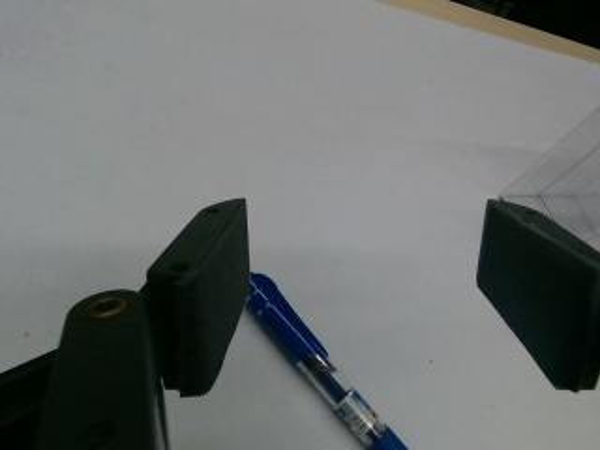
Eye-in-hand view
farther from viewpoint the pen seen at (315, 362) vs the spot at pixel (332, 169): The spot at pixel (332, 169).
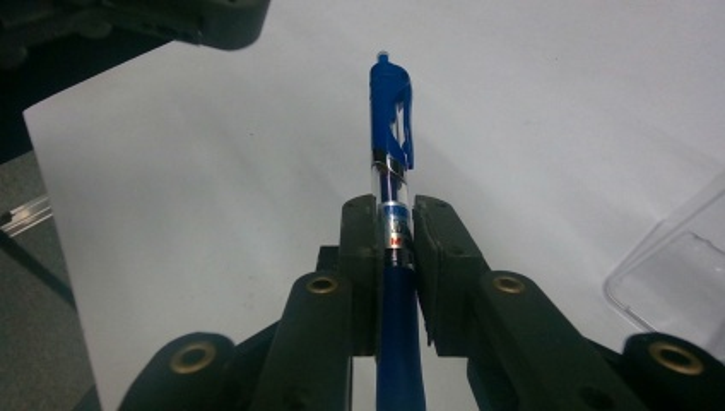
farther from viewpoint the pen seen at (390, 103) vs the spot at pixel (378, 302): The pen seen at (390, 103).
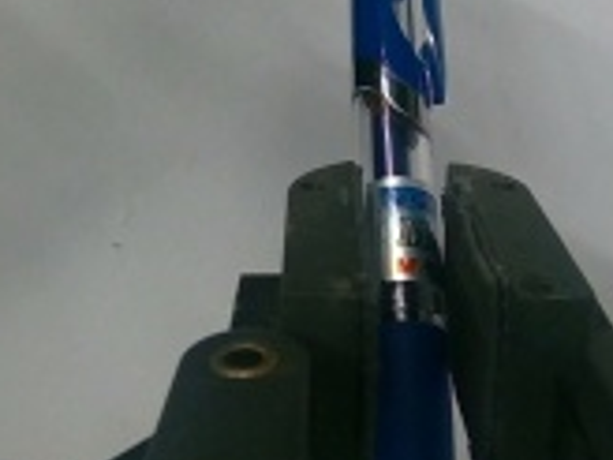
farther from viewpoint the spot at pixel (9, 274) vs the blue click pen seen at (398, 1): The spot at pixel (9, 274).
